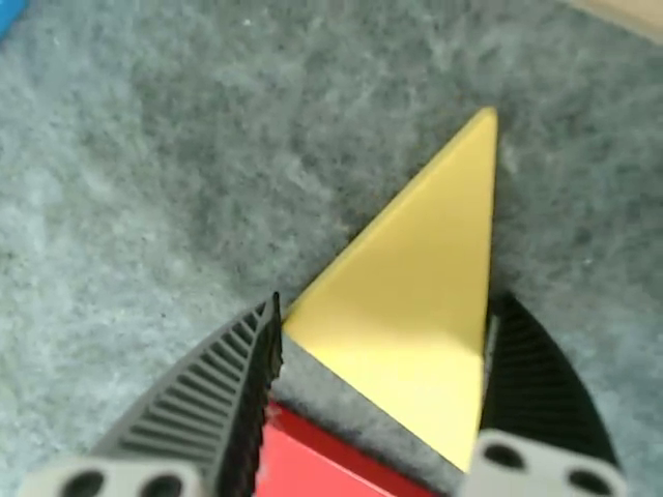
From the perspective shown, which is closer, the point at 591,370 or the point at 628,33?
the point at 628,33

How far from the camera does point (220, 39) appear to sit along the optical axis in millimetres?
106

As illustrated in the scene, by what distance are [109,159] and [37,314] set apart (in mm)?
56

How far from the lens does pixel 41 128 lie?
0.119 meters

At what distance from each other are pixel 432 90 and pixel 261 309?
0.066 metres

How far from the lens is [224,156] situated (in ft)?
0.378

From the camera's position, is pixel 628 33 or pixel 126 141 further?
pixel 126 141

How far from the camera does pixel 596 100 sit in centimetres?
10.1

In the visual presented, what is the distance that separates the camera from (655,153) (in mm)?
104

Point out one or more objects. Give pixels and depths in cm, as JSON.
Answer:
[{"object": "yellow triangle", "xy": [414, 270], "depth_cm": 11.3}]

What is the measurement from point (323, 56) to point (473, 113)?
0.036 metres

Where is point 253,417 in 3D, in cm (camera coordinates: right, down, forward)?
(-1.6, 3.5, 9.7)

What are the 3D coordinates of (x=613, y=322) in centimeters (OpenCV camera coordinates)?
(7.2, 1.8, 11.9)

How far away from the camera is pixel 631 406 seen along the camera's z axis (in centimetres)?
12.7

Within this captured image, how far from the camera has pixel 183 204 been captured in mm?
121

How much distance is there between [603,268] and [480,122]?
0.159 ft

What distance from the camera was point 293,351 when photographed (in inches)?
5.25
